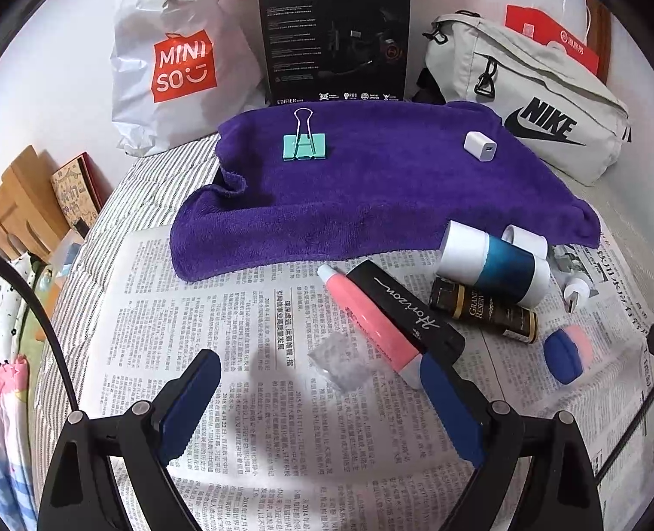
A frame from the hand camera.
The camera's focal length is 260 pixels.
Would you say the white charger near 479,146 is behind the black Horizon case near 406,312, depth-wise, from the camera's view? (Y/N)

Y

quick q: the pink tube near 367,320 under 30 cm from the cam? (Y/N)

Y

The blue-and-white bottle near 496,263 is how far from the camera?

Approx. 13.2 cm

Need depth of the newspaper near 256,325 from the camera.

Approx. 14.8 cm

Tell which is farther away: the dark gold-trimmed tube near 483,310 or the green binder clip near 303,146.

The green binder clip

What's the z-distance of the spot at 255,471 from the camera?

Approx. 9.4 cm

